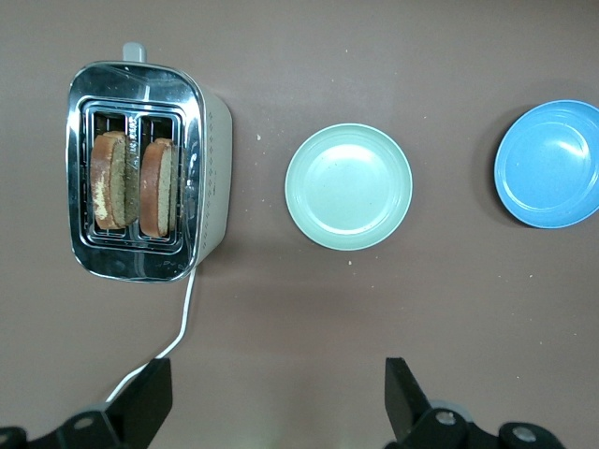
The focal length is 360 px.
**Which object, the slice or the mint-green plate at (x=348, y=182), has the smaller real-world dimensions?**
the slice

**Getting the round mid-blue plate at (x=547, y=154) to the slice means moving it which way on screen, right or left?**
left

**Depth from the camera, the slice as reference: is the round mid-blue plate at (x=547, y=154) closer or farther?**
farther

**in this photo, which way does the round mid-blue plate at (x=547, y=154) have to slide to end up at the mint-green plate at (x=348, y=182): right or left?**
left

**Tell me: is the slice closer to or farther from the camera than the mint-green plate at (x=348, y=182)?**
closer

